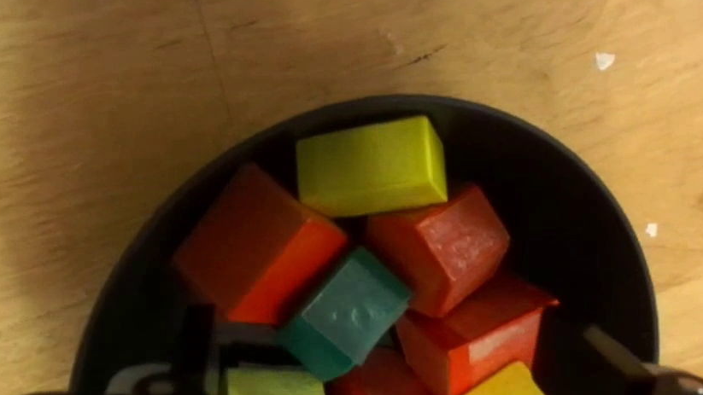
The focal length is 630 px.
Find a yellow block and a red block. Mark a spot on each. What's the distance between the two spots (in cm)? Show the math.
Yellow block: at (369, 166), depth ≈ 16.8 cm
Red block: at (255, 254), depth ≈ 17.3 cm
Offset across the image ≈ 3.9 cm
Depth offset = 17.3 - 16.8 = 0.5 cm
Straight-line distance = √(offset across the image² + depth offset²) = √(3.9² + 0.5²) = 3.9 cm
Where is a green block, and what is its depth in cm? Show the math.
Position in the image: (354, 307)
Edge pixels: (304, 365), (388, 270)
Size in the image = √((388 - 304)² + (365 - 270)²) = 127 px
True size ≈ 3.8 cm
Depth = focal length × true size / size in the image = 630 × 3.8 / 127 = 18.9 cm
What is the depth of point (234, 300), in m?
0.174
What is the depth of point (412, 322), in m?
0.203
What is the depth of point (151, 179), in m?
0.205
